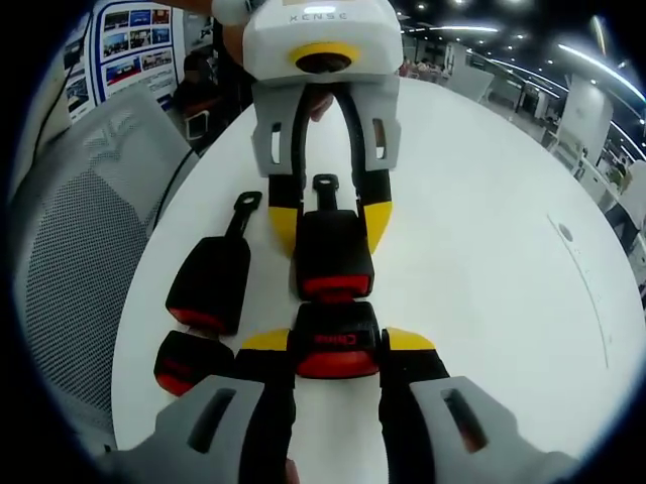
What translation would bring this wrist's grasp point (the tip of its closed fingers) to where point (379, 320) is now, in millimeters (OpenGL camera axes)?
(31, 5, -17)

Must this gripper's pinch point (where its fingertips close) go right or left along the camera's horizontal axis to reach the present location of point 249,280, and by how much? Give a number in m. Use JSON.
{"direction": "left", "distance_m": 0.068}

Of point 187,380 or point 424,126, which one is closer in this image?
point 187,380

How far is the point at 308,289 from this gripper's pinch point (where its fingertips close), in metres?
0.036

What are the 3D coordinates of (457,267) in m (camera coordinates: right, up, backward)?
(0.118, -0.025, -0.170)

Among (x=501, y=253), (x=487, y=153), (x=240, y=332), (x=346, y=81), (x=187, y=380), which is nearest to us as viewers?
(x=187, y=380)

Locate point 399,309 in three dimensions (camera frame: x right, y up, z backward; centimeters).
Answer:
(5.2, -5.1, -14.8)

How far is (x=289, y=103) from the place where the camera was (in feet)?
0.339

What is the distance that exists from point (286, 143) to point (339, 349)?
12.1cm

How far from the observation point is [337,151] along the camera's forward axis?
28.5 centimetres

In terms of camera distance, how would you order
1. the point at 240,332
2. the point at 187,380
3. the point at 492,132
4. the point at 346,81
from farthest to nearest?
the point at 492,132, the point at 240,332, the point at 346,81, the point at 187,380

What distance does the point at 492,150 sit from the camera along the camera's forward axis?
1.076 feet

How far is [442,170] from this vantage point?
10.34 inches

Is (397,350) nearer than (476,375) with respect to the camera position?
Yes

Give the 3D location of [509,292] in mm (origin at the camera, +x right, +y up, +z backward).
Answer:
(176, -51, -150)

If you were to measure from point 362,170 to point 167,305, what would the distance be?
158 millimetres

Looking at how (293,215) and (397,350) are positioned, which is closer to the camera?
(397,350)

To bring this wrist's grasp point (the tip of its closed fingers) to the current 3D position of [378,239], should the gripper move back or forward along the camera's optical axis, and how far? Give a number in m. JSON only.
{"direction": "forward", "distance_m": 0.032}

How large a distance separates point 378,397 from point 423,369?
63 mm

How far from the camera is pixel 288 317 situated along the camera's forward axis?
0.468 feet

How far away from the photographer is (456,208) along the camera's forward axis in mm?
219

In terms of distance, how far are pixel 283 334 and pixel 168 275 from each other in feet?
0.471

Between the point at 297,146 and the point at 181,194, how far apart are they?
0.216 m

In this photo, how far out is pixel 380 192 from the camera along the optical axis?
14.1 centimetres

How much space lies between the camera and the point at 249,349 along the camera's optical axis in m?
0.080

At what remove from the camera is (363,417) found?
9.7 centimetres

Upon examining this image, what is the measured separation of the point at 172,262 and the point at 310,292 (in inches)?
5.75
